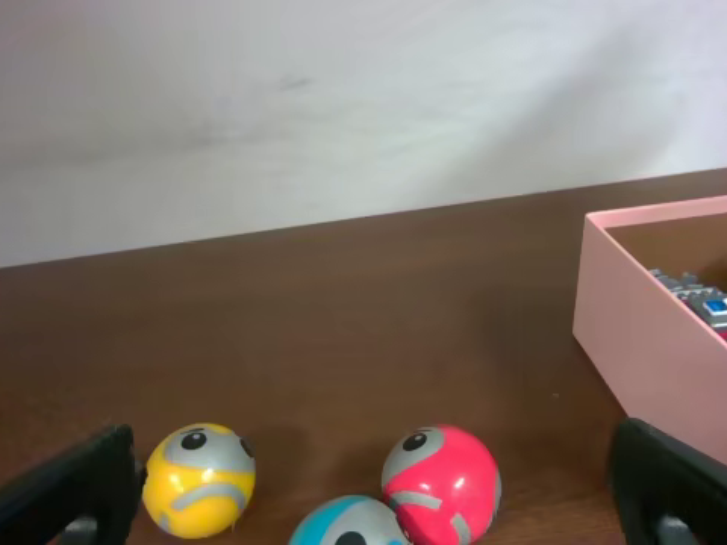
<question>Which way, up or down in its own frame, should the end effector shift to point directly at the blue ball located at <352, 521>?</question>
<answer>Down.</answer>
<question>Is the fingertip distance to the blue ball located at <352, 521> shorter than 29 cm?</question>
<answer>Yes.</answer>
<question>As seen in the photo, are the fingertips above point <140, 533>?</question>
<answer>Yes.</answer>
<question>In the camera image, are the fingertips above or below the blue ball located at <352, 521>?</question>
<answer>Above.</answer>
